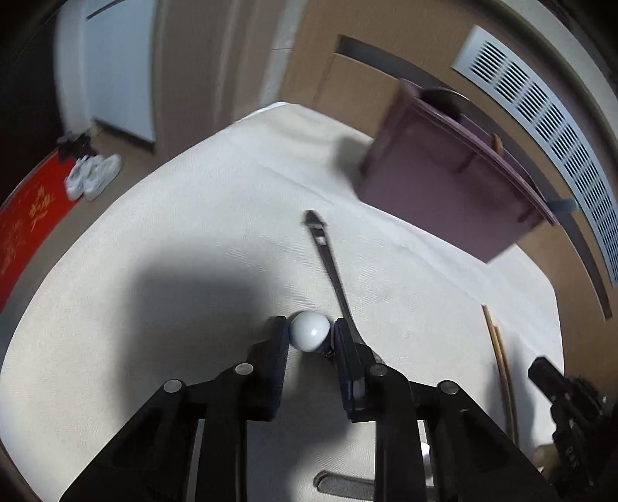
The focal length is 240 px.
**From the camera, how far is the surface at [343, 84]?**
It's about 9.9in away.

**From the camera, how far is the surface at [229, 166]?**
It's about 6.8in away.

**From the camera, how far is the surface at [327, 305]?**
It's about 5.5in away.

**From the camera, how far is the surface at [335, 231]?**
It's about 6.7in away.

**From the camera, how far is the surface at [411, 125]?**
It's about 5.1in away.

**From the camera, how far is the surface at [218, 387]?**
It's about 2.7in away.

